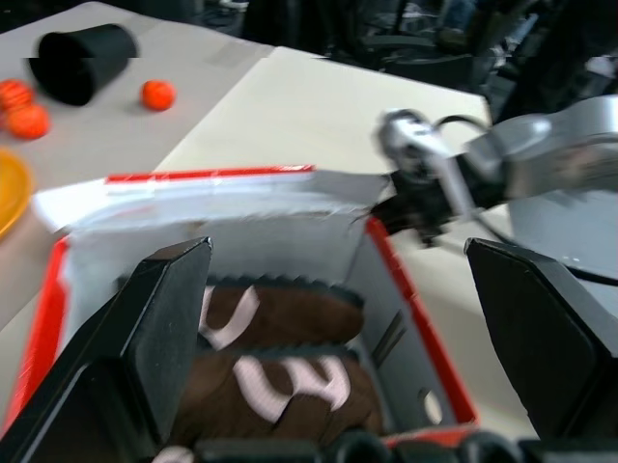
<question>Estimate the distance from the camera to the point at (145, 340). [cm] Tell me briefly.</question>
<answer>6.2 centimetres or so.</answer>
<question>For this image, is the camera closer to the point at (256, 344) or not, when compared with the point at (294, 193)?</question>
<answer>Yes</answer>
<question>I want to know how far the point at (575, 320) is from the camera. [cm] Answer in a sentence.</question>
<answer>It's 6.3 centimetres away.</answer>
